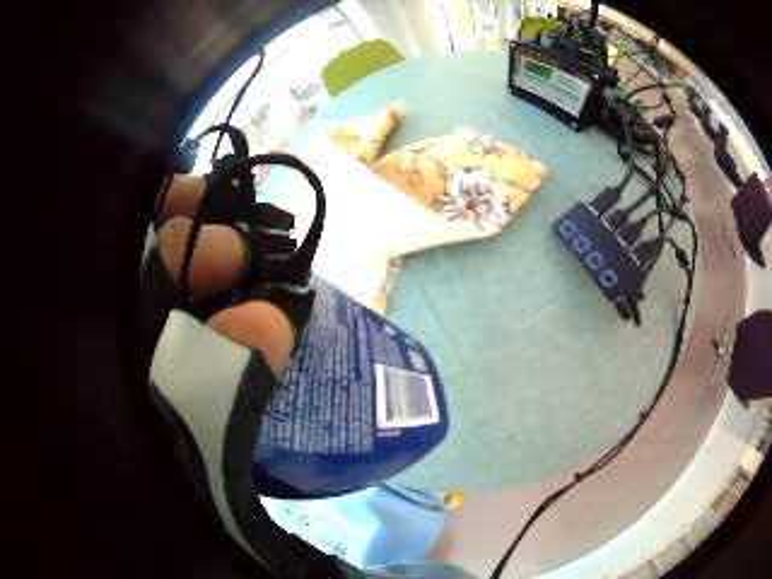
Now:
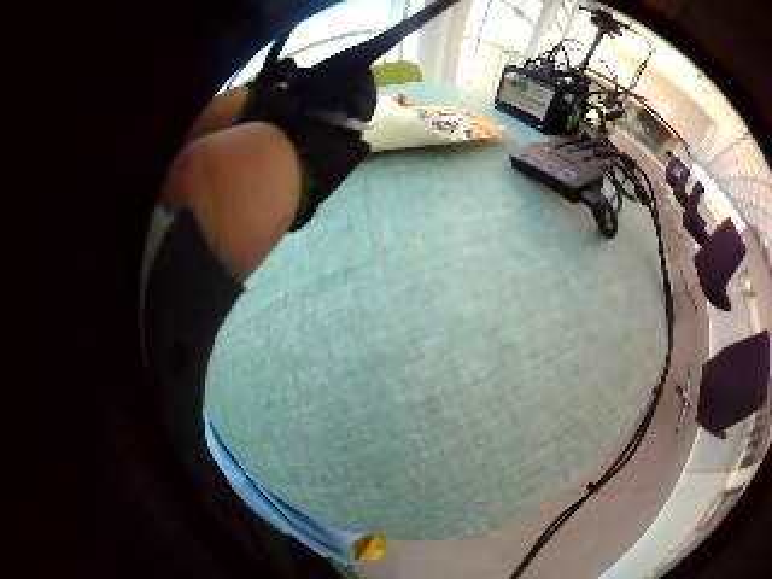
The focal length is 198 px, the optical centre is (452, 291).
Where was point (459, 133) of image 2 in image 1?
[498, 213]
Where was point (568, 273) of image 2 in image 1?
[598, 352]
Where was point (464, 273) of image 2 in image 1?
[526, 372]
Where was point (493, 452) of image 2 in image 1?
[543, 452]
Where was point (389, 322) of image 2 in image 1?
[484, 406]
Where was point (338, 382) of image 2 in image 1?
[461, 438]
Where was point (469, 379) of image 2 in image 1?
[531, 425]
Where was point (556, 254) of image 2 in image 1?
[592, 338]
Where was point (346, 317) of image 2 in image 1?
[456, 408]
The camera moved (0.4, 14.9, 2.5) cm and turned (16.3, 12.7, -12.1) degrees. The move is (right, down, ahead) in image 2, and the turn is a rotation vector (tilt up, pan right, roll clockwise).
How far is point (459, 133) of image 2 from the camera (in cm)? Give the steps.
In image 1: (498, 213)
Lens distortion: too large to triangulate
Depth by eye ~ 16.1 cm
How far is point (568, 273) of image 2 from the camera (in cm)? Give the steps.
In image 1: (598, 352)
Lens distortion: too large to triangulate
Depth by eye ~ 13.5 cm
